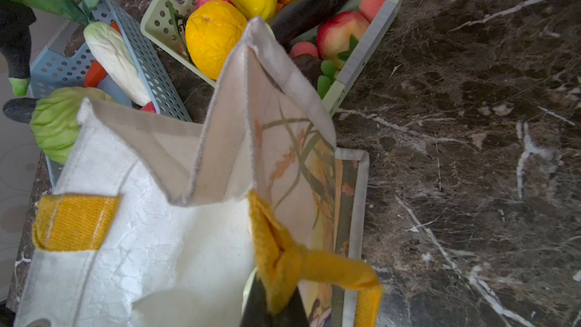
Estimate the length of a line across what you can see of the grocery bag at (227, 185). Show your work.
Real span: about 27.3 cm
Edges: (55, 187), (365, 185)
Span in pixels = sqrt((365 - 55)^2 + (187 - 185)^2) = 310 px
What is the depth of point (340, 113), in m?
0.285
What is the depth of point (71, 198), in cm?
14.7
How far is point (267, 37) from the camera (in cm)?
9.3
